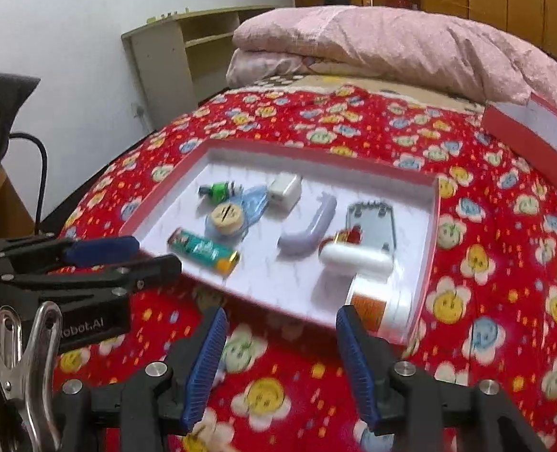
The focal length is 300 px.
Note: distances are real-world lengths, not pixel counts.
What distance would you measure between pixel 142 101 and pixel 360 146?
1529 millimetres

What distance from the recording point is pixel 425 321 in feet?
0.664

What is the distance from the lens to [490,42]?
0.536 meters

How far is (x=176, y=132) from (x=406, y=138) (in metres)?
0.387

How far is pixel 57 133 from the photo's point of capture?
3.373ft

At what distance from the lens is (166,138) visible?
47.3cm

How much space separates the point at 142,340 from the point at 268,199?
0.596 ft

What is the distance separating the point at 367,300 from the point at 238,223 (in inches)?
5.48

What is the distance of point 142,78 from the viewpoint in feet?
4.494

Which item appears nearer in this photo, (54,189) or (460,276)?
(460,276)

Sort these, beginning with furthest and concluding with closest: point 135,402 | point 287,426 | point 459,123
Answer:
point 459,123 > point 287,426 > point 135,402

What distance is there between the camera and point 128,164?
1.360 ft

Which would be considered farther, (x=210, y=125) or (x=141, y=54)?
(x=141, y=54)

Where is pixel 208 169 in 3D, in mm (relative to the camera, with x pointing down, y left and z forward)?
(-72, 90, 366)

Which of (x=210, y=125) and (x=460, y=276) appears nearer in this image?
(x=460, y=276)

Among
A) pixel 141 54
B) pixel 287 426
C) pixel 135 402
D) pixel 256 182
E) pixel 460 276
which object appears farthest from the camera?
pixel 141 54

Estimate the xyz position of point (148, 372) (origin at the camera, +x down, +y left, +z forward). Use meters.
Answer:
(0.042, 0.037, 0.071)

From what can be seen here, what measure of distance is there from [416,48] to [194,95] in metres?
1.092

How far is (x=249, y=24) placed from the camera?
2.615 ft

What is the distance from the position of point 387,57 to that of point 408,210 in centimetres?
58.6

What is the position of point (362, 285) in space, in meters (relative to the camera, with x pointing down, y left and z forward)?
(0.040, -0.056, 0.188)

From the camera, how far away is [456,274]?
0.220 m

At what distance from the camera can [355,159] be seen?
0.292 metres
